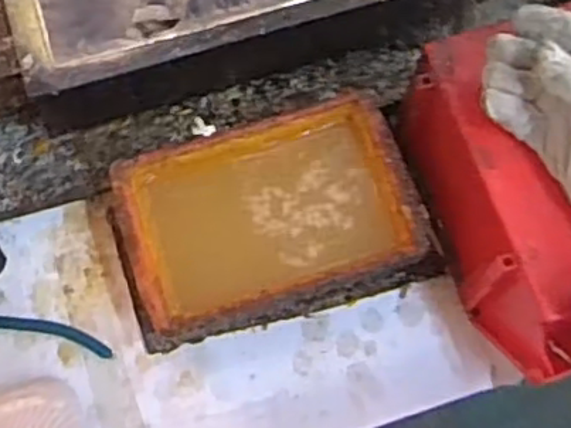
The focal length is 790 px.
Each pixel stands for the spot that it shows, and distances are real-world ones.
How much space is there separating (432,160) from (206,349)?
22.1 centimetres

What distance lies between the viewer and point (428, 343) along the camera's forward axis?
60.3cm

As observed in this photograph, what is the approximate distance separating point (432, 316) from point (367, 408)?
0.091 meters

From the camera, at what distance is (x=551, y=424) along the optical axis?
142.8 centimetres

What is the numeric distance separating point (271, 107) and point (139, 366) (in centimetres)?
23.2

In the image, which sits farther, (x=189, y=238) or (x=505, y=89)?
(x=189, y=238)

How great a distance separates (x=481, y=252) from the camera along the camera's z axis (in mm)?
560

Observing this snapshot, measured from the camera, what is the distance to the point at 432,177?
0.607m

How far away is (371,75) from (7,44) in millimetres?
293

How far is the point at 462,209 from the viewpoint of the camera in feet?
1.873

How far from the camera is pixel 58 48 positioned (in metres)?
0.581

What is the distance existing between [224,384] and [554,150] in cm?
28.4

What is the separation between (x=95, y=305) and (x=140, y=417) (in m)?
0.092

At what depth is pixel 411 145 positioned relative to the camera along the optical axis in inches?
24.19

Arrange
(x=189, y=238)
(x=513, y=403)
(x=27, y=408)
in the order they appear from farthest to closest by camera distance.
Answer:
(x=513, y=403) > (x=189, y=238) > (x=27, y=408)

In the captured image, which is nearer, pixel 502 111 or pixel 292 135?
pixel 502 111

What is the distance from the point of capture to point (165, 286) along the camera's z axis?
0.546 meters

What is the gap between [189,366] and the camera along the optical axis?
592mm

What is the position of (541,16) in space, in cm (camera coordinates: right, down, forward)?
(16.4, -12.6, 50.8)

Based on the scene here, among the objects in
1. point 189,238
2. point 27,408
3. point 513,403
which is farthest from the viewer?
point 513,403

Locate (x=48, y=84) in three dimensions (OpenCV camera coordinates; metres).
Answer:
(-0.169, -0.092, 0.565)

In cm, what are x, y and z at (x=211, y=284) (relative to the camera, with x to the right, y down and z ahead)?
(-5.4, 5.1, 58.1)

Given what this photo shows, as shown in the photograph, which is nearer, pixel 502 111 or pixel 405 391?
pixel 502 111
